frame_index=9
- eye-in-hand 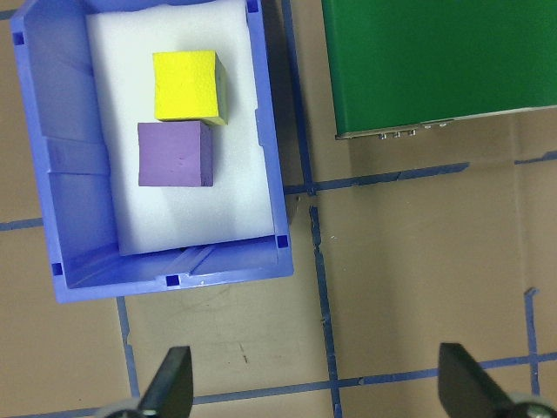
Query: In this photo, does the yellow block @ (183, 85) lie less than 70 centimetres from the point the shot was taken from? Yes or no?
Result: yes
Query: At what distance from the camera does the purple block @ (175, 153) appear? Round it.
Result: 37 centimetres
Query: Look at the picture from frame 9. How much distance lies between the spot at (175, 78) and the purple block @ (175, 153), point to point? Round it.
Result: 7 centimetres
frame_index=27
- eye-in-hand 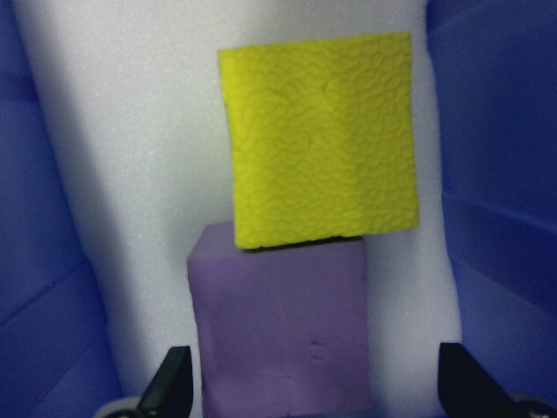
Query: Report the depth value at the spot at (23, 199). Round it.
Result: 15 centimetres
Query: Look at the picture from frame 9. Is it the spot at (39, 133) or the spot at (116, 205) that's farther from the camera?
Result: the spot at (116, 205)
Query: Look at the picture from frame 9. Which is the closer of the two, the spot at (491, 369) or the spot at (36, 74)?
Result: the spot at (36, 74)
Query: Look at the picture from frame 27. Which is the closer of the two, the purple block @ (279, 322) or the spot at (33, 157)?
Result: the purple block @ (279, 322)
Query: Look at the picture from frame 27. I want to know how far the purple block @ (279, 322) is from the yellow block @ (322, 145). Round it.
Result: 6 centimetres
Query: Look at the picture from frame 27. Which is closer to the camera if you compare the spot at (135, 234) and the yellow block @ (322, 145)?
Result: the yellow block @ (322, 145)
